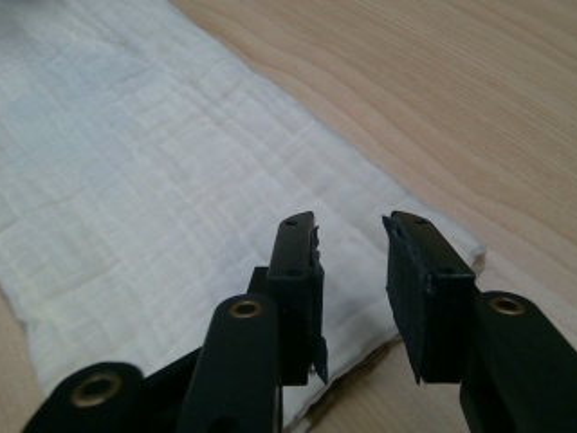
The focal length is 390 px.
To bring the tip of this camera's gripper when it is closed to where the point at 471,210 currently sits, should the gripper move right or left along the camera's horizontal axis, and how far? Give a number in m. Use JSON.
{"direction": "right", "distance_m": 0.056}

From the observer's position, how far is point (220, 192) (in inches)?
6.68

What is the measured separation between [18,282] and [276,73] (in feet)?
0.479

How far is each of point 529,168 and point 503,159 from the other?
11 mm

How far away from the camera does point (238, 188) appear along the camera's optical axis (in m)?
0.170

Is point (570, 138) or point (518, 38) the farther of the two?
point (518, 38)

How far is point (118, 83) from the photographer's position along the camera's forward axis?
0.210m

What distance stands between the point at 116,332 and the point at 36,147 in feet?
0.347

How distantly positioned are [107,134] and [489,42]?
19.8 cm

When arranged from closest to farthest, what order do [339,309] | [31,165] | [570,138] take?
[339,309], [570,138], [31,165]

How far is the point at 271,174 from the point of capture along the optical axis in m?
0.171

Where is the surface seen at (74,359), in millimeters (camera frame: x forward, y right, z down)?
(143, -74, 50)

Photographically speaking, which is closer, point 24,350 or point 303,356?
point 303,356

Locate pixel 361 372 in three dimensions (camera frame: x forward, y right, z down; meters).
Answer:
(0.128, 0.024, 0.052)

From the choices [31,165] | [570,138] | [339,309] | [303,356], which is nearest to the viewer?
[303,356]

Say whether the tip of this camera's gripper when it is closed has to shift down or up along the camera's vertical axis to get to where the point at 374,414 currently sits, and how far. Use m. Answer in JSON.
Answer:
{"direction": "down", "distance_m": 0.056}

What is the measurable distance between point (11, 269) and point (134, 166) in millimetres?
62

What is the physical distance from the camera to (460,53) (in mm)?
195

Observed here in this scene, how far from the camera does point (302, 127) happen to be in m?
0.182

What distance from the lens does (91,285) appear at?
0.156 meters

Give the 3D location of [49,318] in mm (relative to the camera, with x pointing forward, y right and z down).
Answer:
(151, -88, 38)

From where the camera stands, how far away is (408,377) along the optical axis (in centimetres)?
12.6

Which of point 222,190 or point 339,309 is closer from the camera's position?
point 339,309

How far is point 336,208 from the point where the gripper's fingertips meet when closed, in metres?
0.049

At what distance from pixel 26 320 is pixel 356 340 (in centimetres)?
12.2

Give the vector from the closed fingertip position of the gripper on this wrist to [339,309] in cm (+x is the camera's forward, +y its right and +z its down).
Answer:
(2.8, 0.1, 2.7)

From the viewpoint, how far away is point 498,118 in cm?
17.2
